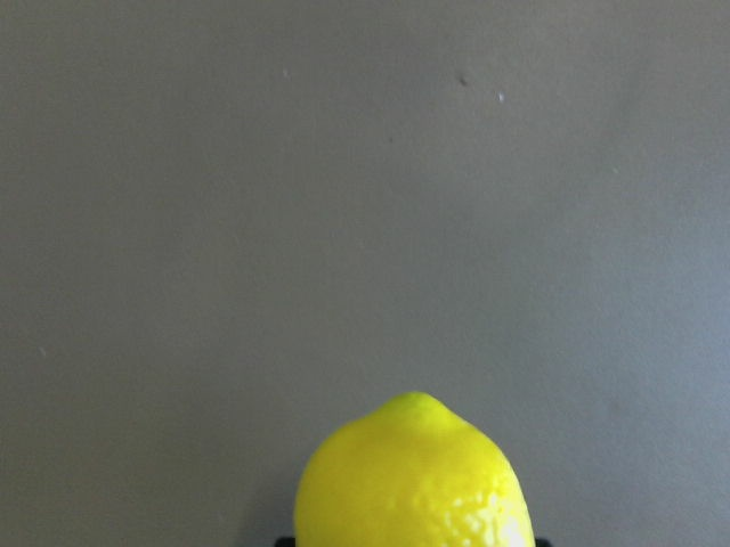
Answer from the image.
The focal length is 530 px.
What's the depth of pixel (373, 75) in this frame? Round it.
Approximately 8 inches.
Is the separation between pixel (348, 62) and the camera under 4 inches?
Nope.
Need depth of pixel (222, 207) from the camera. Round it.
Approximately 8 inches.
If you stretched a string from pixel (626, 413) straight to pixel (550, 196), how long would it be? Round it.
Approximately 4 inches.
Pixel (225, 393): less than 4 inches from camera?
Nope.
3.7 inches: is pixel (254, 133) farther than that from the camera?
Yep.
